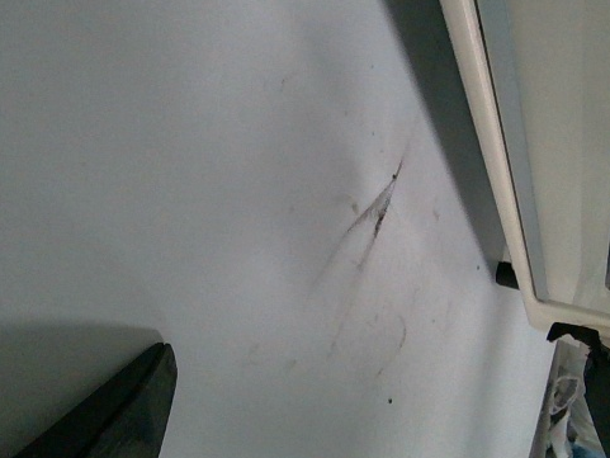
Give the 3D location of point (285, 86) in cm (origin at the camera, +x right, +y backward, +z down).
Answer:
(-0.4, -11.7, -3.2)

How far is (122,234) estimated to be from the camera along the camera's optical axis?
0.087 m

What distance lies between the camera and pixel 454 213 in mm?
236

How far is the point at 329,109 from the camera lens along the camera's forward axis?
13.4 cm

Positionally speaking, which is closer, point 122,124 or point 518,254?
point 122,124

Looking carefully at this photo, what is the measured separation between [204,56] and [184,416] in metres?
0.073

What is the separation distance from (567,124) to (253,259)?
101 millimetres

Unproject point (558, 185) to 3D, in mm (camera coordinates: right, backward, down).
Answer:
(90, -175, -15)

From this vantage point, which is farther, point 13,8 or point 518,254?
point 518,254

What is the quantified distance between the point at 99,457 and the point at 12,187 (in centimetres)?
4.0

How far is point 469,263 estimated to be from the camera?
27.4cm

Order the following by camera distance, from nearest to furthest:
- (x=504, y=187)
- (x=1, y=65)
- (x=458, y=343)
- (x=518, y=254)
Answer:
1. (x=1, y=65)
2. (x=504, y=187)
3. (x=518, y=254)
4. (x=458, y=343)

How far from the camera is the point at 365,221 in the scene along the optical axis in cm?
16.2

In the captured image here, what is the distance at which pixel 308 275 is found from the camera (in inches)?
5.47

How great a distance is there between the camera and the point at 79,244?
0.081m

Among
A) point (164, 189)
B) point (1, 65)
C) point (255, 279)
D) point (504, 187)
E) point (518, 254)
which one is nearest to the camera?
point (1, 65)

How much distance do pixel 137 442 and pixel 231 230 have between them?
4.6 centimetres

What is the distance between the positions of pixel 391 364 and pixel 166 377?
127mm

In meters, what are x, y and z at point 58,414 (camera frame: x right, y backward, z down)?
(-0.040, -0.083, 0.030)

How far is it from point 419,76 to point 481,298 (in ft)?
0.580

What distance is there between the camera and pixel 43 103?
0.240 feet

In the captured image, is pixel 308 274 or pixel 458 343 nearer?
pixel 308 274

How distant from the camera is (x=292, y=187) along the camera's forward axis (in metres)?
0.125
